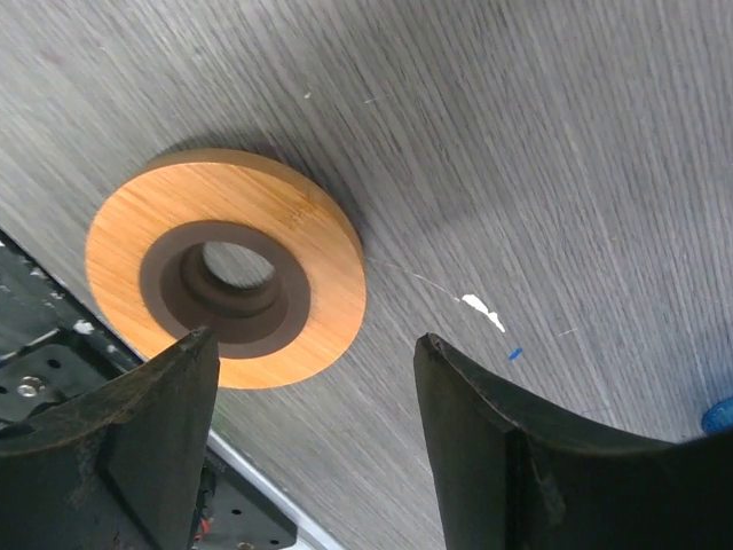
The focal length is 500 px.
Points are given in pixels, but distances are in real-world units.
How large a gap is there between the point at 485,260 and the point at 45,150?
0.17m

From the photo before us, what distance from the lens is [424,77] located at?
0.15 metres

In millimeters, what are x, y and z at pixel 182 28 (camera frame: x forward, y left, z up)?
(145, 55, 74)

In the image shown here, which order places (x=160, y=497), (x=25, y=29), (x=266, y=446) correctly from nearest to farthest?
(x=160, y=497), (x=25, y=29), (x=266, y=446)

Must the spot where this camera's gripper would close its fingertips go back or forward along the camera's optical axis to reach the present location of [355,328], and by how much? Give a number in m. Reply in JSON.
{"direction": "forward", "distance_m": 0.033}

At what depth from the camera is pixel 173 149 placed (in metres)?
0.17

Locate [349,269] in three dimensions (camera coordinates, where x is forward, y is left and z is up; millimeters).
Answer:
(167, 6, 2)

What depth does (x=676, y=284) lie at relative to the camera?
19.9 cm

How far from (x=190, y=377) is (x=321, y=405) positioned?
0.14m

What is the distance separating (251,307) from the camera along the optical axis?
0.20 m

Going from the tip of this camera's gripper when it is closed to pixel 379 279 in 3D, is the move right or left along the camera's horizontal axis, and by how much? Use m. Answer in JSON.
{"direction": "right", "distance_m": 0.021}

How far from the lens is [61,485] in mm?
57

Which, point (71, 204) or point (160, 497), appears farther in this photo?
point (71, 204)

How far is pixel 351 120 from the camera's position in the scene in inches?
6.36

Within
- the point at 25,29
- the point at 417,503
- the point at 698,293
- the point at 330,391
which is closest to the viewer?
the point at 25,29

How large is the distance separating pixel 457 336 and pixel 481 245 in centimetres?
4.6

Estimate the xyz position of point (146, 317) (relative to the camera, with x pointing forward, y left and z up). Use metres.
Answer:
(0.181, 0.084, -0.016)

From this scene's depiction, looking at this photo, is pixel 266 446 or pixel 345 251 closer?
pixel 345 251

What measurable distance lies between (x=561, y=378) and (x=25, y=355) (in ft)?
0.81

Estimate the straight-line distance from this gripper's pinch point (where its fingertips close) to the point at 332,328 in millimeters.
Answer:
34

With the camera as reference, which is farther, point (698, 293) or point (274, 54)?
point (698, 293)

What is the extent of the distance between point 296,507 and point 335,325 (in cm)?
17.7

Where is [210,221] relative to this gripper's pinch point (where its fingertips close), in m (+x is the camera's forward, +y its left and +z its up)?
(0.009, 0.035, 0.037)

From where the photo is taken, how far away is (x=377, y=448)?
265 mm

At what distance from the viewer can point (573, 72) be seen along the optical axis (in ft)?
0.50

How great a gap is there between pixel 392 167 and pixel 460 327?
0.08 m

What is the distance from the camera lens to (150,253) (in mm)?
165
